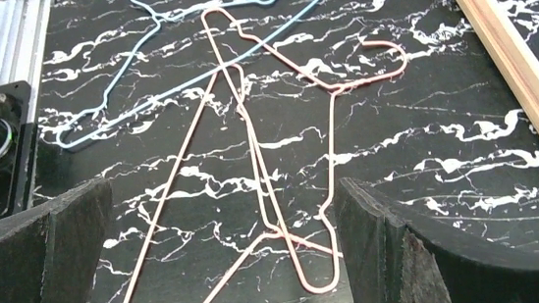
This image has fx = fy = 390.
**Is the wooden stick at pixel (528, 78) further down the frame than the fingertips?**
No

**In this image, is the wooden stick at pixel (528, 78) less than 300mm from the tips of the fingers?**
No

